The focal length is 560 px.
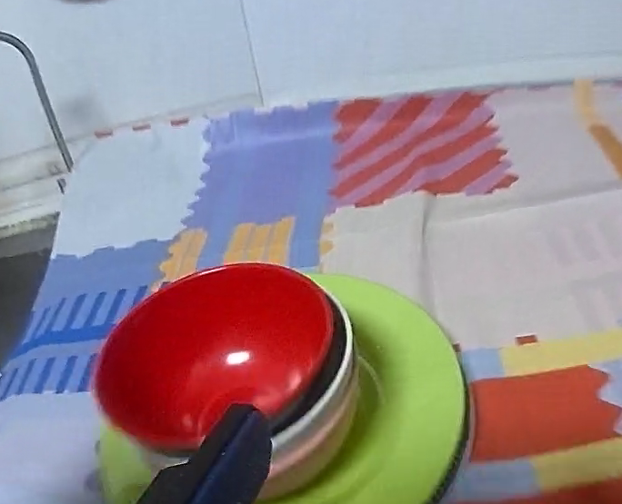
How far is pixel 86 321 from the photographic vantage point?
0.461 m

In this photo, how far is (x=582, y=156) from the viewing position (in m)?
0.496

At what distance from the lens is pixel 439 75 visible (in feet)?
1.973

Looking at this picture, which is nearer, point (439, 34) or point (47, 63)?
point (439, 34)

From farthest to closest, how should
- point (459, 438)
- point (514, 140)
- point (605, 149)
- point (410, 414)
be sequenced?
point (514, 140) > point (605, 149) > point (410, 414) > point (459, 438)

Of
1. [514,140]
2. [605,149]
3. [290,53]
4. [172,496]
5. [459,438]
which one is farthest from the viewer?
[290,53]

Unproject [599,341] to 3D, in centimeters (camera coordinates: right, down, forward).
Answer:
(17.8, 5.8, 31.3)

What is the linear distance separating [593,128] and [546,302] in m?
0.290

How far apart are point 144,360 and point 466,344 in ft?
0.644

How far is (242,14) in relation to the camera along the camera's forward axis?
58.1 cm

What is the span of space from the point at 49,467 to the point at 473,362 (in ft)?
0.974

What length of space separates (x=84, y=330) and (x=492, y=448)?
342mm

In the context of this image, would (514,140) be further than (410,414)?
Yes

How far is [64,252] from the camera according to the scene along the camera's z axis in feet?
1.854

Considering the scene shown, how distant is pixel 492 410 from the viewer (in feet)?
0.974

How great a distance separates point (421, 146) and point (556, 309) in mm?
275

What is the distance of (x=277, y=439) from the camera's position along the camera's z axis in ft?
0.725

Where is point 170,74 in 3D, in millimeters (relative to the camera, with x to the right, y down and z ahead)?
(-174, -204, 627)

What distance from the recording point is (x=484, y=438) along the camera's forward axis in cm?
28.3

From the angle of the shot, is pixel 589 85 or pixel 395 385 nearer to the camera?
pixel 395 385

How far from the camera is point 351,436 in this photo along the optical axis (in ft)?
0.956

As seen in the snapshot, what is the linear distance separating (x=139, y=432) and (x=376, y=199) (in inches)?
12.90

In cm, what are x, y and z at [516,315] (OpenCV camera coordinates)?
(13.4, 4.3, 35.1)
